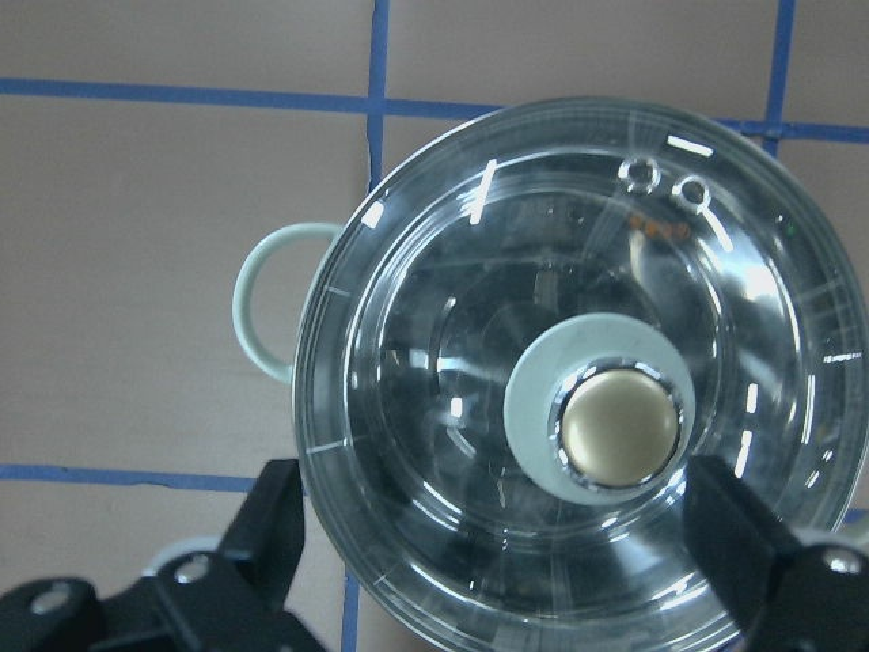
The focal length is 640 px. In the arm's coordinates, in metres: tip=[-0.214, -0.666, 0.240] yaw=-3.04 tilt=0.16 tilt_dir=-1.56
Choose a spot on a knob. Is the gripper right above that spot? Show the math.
Knob: pixel (619, 425)
Going straight down, the gripper lands at: (467, 368)
Offset right in the image ≈ 0.044 m
Offset up in the image ≈ 0.004 m
Image right, in the arm's axes = (cos(yaw), sin(yaw)) = (cos(-3.04), sin(-3.04)) = (-0.995, -0.101)
Image up, in the arm's axes = (-sin(yaw), cos(yaw)) = (0.101, -0.995)
Move = offset right · image right + offset up · image up = 0.044 · (-0.995, -0.101) + 0.004 · (0.101, -0.995) = (-0.043, -0.008) m
New position = tip + move = (-0.214, -0.666) + (-0.043, -0.008) = (-0.257, -0.674) m
Distance to move = √((-0.043)² + (-0.008)²) = 0.044 m
Lined up (within 0.02 m)? 0.044 ≥ 0.02, so no
